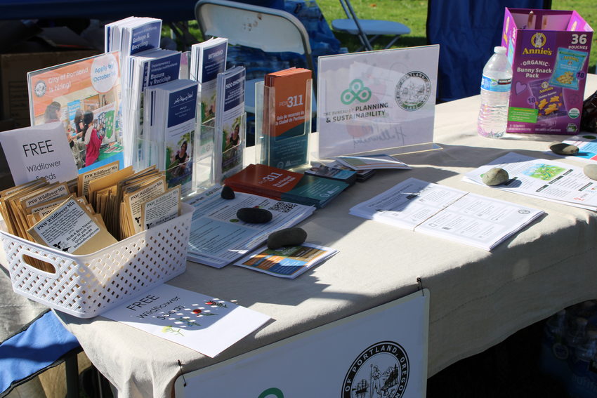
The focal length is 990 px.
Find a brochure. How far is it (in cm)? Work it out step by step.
Location: (447, 213)
Edges: (354, 206), (542, 213)
Apparent size = √((542 − 354)² + (213 − 206)²) = 188 px
Real size ≈ 34.9 cm
Distance from the camera = focal length × real size ÷ apparent size = 990 × 34.9 ÷ 188 = 183.8 cm
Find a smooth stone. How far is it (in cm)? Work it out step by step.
Location: (286, 237)
Edges: (267, 241), (306, 234)
Apparent size = √((306 − 267)² + (241 − 234)²) = 40 px
Real size ≈ 6.9 cm
Distance from the camera = focal length × real size ÷ apparent size = 990 × 6.9 ÷ 40 = 170.8 cm
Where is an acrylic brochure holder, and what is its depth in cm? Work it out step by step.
Location: (377, 102)
Edges: (318, 126), (436, 78)
Apparent size = √((436 − 318)² + (126 − 78)²) = 127 px
Real size ≈ 27.0 cm
Distance from the camera = focal length × real size ÷ apparent size = 990 × 27.0 ÷ 127 = 210.5 cm
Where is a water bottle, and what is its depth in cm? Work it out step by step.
Location: (495, 95)
Edges: (490, 137), (500, 46)
Apparent size = √((500 − 490)² + (137 − 46)²) = 92 px
Real size ≈ 20.4 cm
Distance from the camera = focal length × real size ÷ apparent size = 990 × 20.4 ÷ 92 = 219.5 cm
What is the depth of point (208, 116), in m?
1.91
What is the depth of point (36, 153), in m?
1.60
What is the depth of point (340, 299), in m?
1.57
